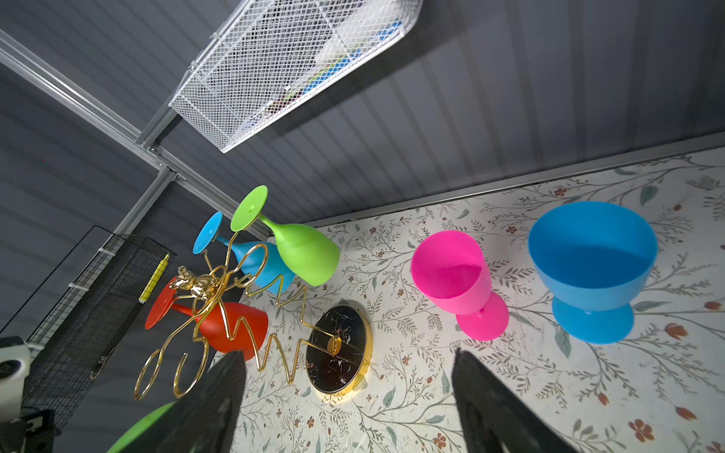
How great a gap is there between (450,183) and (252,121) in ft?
1.38

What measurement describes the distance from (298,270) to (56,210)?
65.3 centimetres

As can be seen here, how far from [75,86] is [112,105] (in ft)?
0.27

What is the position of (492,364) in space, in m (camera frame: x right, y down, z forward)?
(0.201, 0.188, 0.353)

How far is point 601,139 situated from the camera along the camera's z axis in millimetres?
404

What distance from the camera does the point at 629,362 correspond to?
28.0 cm

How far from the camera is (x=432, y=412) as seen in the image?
367 millimetres

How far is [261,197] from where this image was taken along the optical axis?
0.36 meters

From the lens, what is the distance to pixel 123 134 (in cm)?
70.7

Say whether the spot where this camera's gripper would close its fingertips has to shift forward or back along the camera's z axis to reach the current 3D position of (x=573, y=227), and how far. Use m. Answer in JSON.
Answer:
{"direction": "forward", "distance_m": 0.165}

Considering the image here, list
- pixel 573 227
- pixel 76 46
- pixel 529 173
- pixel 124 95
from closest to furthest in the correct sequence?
pixel 573 227, pixel 529 173, pixel 76 46, pixel 124 95

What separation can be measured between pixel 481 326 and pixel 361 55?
0.38 metres

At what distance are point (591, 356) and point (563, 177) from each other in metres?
0.27

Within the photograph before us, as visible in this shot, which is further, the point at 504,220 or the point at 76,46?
the point at 76,46

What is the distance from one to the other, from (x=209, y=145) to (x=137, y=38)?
0.25 metres

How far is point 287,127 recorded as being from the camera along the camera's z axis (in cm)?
56.0

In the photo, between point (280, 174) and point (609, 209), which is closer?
point (609, 209)

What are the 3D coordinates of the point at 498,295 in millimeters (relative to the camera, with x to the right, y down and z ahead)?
(231, 109, 392)

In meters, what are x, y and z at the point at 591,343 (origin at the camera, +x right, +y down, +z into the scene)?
(0.293, 0.139, 0.306)

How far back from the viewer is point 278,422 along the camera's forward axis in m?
0.52

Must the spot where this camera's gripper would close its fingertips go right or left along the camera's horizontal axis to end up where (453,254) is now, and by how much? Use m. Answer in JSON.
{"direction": "right", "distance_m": 0.140}

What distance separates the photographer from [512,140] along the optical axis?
44.5 cm

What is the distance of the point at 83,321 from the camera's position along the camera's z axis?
1.971 feet

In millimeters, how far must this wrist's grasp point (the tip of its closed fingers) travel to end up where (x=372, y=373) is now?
413

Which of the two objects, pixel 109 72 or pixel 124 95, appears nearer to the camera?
pixel 109 72

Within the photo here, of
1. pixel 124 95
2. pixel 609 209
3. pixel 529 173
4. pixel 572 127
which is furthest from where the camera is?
pixel 124 95

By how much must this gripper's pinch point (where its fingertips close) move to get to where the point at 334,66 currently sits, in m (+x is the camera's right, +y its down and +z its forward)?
(-0.016, -0.220, 0.204)
